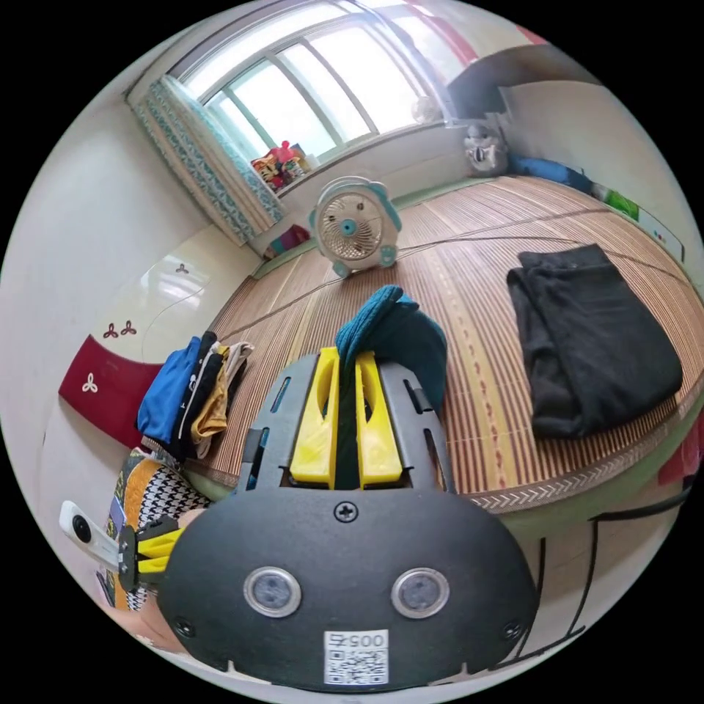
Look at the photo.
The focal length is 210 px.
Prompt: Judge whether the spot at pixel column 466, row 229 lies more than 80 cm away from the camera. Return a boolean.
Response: False

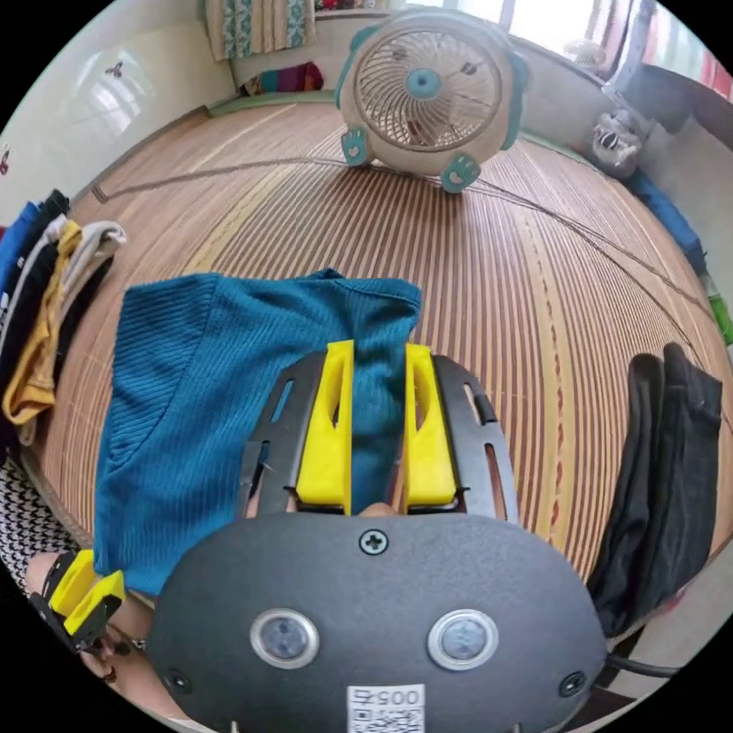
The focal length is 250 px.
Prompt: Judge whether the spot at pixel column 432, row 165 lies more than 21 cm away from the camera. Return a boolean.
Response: True

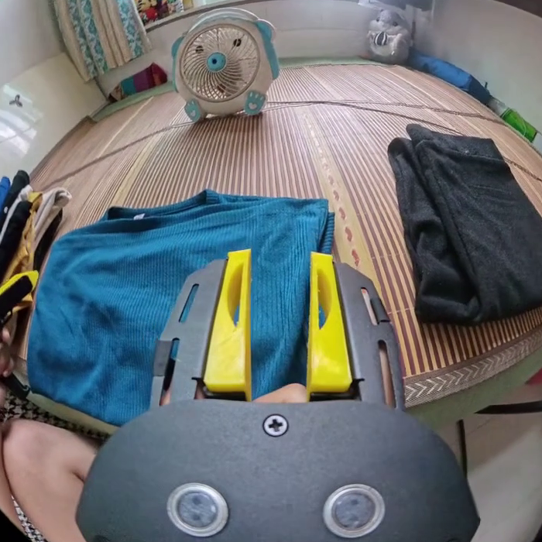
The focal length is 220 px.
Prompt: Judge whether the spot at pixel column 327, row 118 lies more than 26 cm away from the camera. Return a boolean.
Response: True

